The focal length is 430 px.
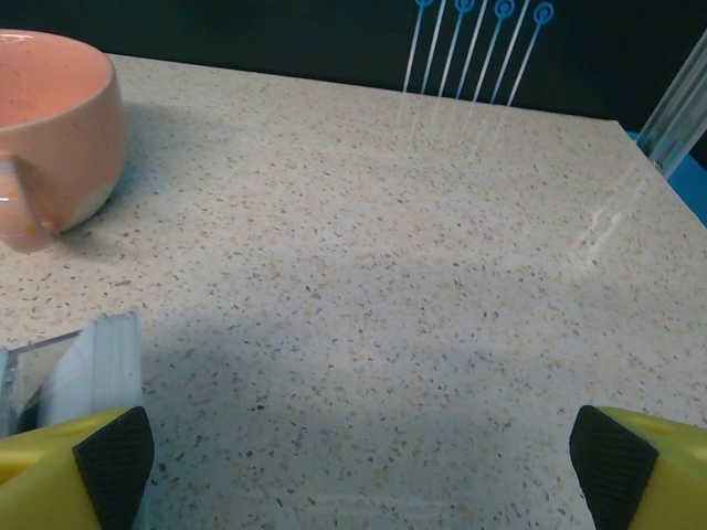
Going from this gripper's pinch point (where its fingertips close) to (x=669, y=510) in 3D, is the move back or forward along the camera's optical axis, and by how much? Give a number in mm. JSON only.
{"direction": "back", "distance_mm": 27}

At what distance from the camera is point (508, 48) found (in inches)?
16.05

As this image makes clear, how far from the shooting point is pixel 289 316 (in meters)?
0.224

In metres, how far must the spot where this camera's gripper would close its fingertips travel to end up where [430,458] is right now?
0.104

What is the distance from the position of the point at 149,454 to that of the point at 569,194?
342 millimetres

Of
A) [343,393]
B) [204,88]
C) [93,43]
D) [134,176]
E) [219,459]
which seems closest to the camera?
[219,459]

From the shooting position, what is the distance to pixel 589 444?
0.088 m

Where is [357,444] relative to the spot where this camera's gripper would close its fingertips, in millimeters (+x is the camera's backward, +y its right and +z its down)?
(-89, 0, 39)

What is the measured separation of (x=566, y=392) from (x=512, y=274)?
80 mm

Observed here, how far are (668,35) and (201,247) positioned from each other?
1.496ft

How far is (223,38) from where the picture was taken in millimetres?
408

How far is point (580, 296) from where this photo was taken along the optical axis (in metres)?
0.262

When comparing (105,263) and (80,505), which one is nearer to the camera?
(80,505)

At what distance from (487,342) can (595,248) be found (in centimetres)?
13.0

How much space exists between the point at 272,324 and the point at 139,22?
0.353 meters

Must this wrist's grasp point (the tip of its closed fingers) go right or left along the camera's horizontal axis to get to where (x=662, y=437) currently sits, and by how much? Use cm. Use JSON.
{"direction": "right", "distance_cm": 5.2}

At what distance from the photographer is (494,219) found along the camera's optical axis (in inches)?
12.03

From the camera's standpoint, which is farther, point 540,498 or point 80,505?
point 540,498

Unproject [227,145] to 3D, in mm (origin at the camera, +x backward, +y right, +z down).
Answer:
(-327, -97, -94)

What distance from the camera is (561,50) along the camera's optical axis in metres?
0.407

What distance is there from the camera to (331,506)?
16.4 centimetres

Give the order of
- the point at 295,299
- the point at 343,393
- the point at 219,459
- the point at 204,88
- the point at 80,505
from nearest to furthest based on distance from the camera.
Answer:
the point at 80,505 < the point at 219,459 < the point at 343,393 < the point at 295,299 < the point at 204,88

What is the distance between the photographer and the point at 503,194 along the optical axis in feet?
1.078

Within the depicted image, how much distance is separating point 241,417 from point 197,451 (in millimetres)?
21

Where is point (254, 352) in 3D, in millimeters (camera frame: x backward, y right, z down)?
(-206, -48, 40)

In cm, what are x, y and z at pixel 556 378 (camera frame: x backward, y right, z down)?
(-21.8, 10.2, 5.5)

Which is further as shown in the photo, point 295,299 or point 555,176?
point 555,176
